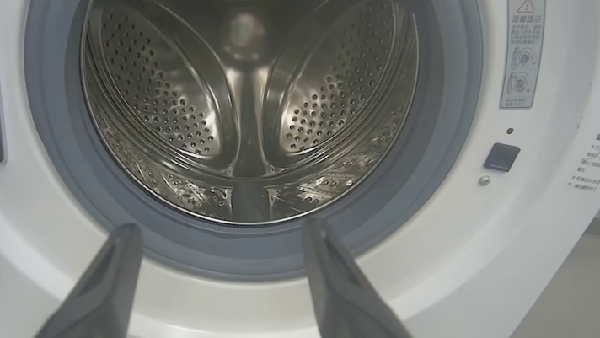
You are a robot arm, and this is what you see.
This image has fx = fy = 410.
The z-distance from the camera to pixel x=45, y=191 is 31 cm.
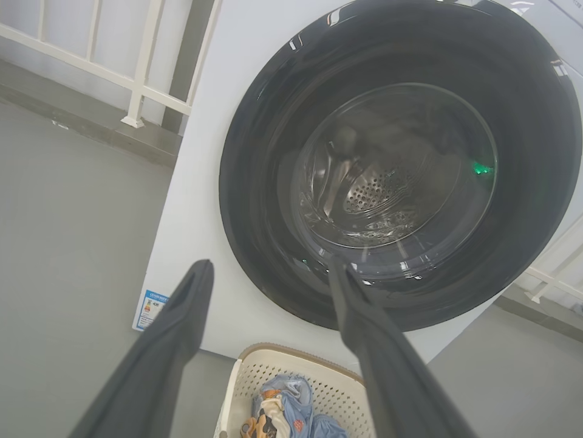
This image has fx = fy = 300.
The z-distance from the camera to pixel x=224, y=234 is 46 cm.
